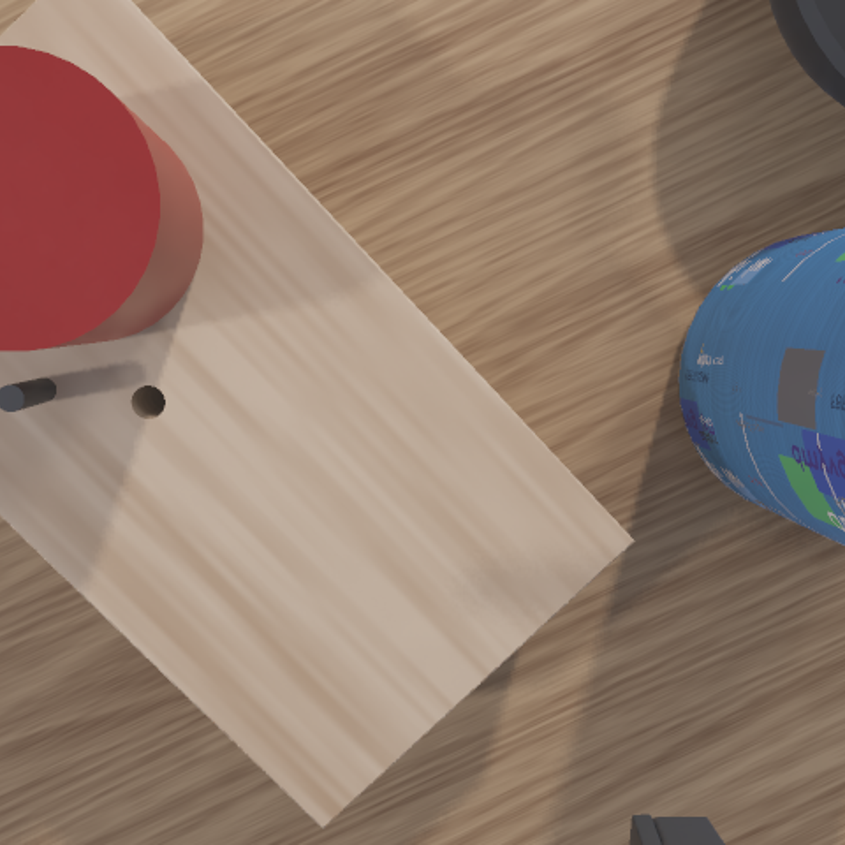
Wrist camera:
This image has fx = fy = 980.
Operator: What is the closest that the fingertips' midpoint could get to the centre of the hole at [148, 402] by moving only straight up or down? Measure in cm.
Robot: 5.7
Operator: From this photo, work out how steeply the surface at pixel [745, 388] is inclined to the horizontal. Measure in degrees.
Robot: 90
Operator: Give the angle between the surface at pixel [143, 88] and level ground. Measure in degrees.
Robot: 0
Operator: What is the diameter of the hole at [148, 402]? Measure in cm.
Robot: 0.7
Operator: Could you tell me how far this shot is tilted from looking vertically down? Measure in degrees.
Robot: 8
